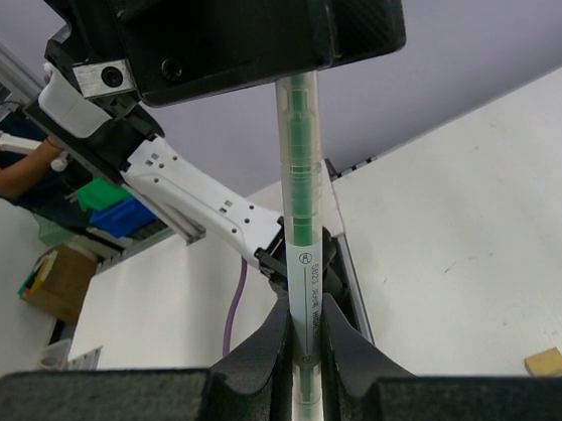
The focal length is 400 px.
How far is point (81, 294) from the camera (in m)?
2.216
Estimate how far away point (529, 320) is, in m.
0.418
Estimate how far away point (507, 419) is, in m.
0.031
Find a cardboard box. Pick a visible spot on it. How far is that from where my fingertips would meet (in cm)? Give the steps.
Where the fingertips would meet: pixel (307, 295), depth: about 14.9 cm
Cardboard box: pixel (55, 287), depth: about 210.4 cm
Forward = object depth - fingertip depth = 210.4 - 14.9 = 195.5 cm
Right of the fingertips: about -136.8 cm
Down from the fingertips: about 19.5 cm
Total distance = sqrt(forward^2 + right^2 + down^2) = sqrt(195.5^2 + (-136.8)^2 + 19.5^2) = 239.4 cm
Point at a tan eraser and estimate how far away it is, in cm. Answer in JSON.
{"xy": [548, 363], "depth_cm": 37.7}
